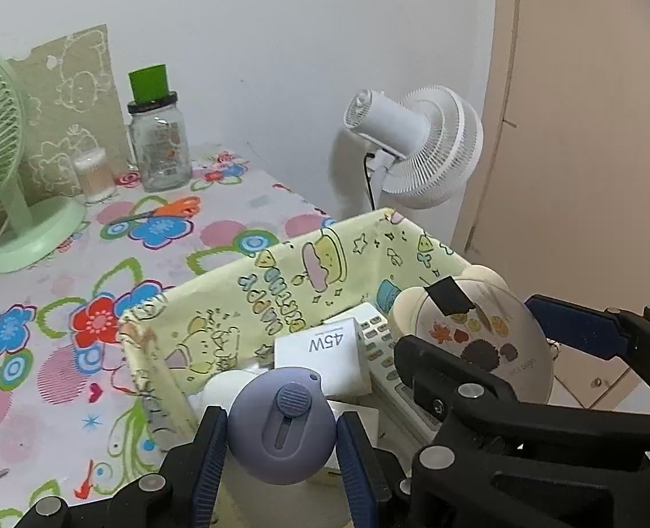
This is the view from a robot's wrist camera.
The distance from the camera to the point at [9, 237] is 361 millimetres.
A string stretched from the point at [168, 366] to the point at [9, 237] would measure 415 millimetres.
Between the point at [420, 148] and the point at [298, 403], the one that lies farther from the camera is the point at [420, 148].
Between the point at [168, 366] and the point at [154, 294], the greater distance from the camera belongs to the point at [154, 294].
